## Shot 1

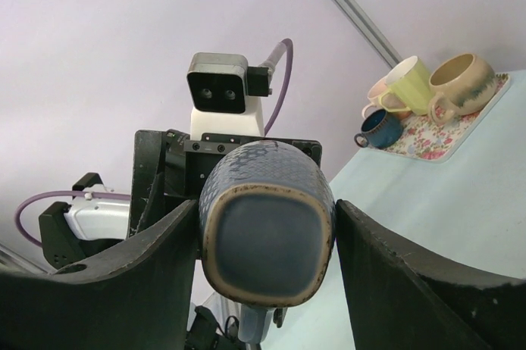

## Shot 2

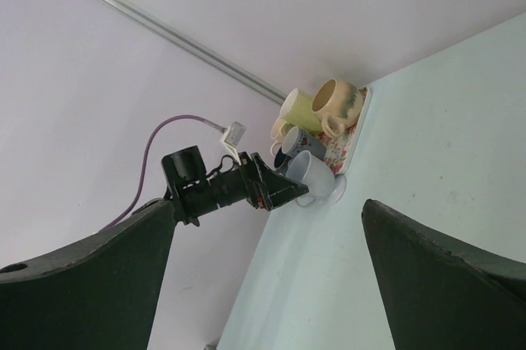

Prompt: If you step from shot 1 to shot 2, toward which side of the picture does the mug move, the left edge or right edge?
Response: left edge

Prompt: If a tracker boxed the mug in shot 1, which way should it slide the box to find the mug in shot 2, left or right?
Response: left

